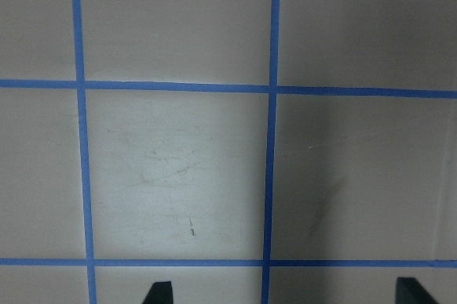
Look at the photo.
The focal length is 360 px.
Input: My fingers vs the blue tape grid at (81, 85): how far apart, left to right? Tell me briefly.
Output: Something like 9.1 inches left.
Input: image from the wrist: is it up or down to get on the blue tape grid at (81, 85)
Tell me briefly.
Output: Looks like up.
Input: In gripper-forward terms, how far away is the blue tape grid at (81, 85) from the tips? Tell me briefly.
Output: 12.2 inches forward.
